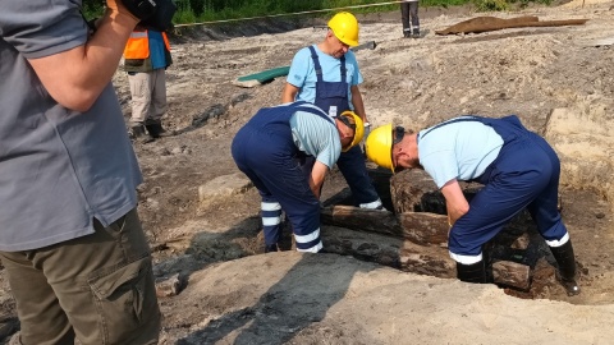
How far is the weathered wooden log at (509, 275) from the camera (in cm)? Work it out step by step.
Edges: (491, 269), (530, 278)
True size ~ 25.7 cm
Size in pixels = sqrt((530 - 491)**2 + (278 - 269)**2) = 40 px
Focal length ~ 620 px
Depth = focal length * true size / size in pixels = 620 * 25.7 / 40 = 398.4 cm
